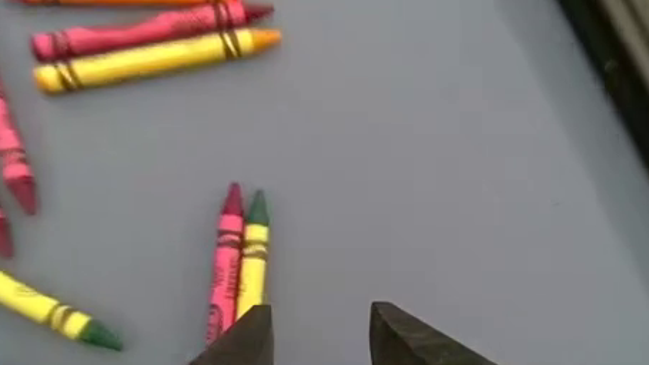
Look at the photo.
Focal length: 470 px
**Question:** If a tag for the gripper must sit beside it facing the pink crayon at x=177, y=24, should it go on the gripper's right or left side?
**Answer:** Left

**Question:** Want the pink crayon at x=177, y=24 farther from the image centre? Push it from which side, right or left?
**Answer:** Right

